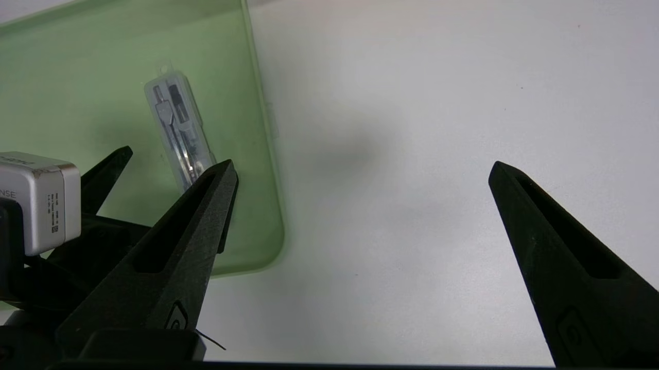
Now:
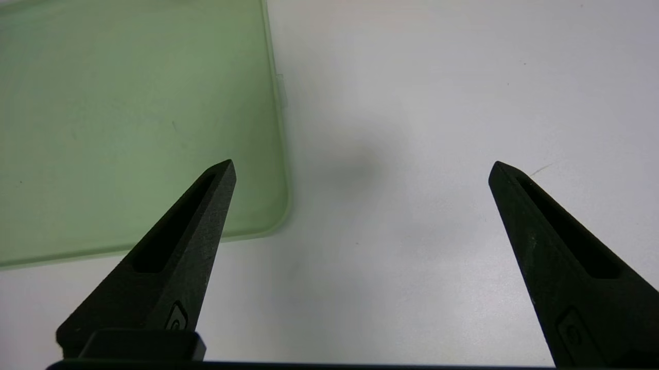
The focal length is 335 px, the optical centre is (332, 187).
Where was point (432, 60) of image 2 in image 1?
[427, 85]
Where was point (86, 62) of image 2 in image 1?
[65, 94]
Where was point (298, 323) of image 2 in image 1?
[301, 355]
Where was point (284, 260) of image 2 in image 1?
[283, 293]
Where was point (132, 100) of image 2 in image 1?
[116, 133]
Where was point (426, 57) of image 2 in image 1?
[420, 83]
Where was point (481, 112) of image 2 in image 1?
[478, 139]
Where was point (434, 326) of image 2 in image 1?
[436, 354]
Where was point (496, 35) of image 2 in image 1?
[491, 58]
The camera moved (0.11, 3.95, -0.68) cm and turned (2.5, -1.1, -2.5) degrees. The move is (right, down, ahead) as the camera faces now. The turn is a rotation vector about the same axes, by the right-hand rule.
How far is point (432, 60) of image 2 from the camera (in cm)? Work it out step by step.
Same point in image 1: (427, 85)
Lens distortion: small
Without the rotation = (427, 85) rotated by (-2.5, 1.1, 2.5) degrees = (437, 105)
Shift in y = 105 - 60 = 45 px
Pixels from centre = 105 - 187 = -82 px
Depth = (focal length * move down - pixels from centre * move ahead) / shift = (335 * 3.95 - (-82) * (-0.68)) / 45 = (1323.25 - 55.76) / 45 = 1267.49 / 45 = 28.2 cm
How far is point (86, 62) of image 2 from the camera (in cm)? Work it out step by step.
Same point in image 1: (65, 94)
Lens distortion: small
Without the rotation = (65, 94) rotated by (-2.5, 1.1, 2.5) degrees = (82, 100)
Shift in y = 100 - 62 = 38 px
Pixels from centre = 100 - 187 = -87 px
Depth = (focal length * move down - pixels from centre * move ahead) / shift = (335 * 3.95 - (-87) * (-0.68)) / 38 = (1323.25 - 59.16) / 38 = 1264.09 / 38 = 33.3 cm
